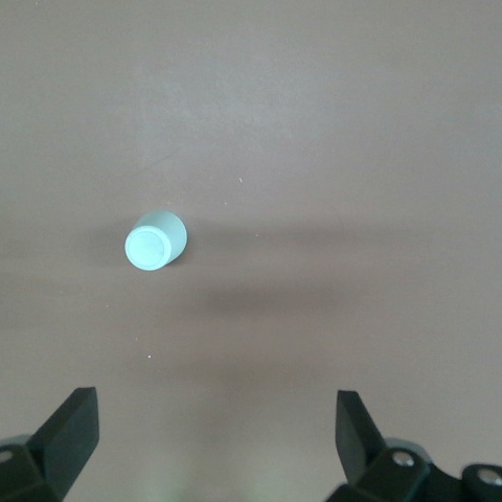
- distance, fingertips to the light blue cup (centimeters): 34.5
